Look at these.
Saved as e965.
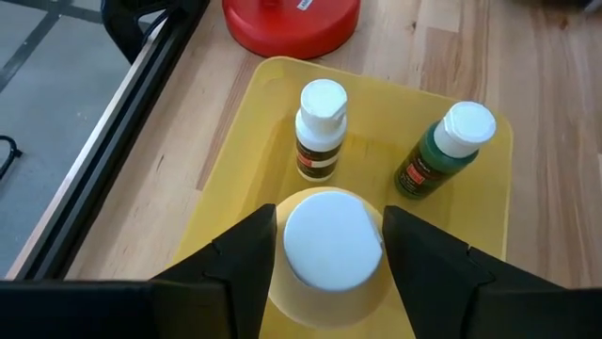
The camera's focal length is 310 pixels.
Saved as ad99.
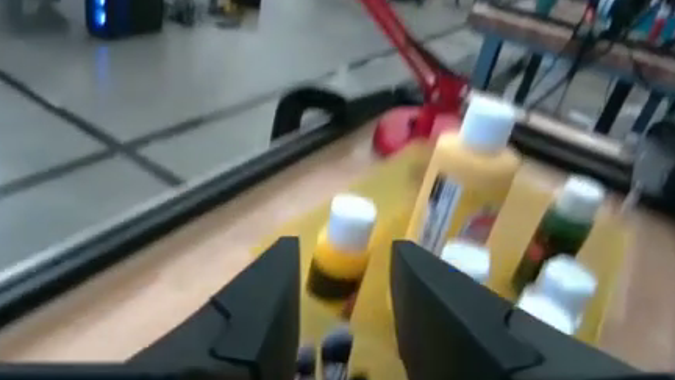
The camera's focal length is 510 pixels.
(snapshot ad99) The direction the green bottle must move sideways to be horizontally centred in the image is left.
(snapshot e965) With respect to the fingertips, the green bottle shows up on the right side of the frame.
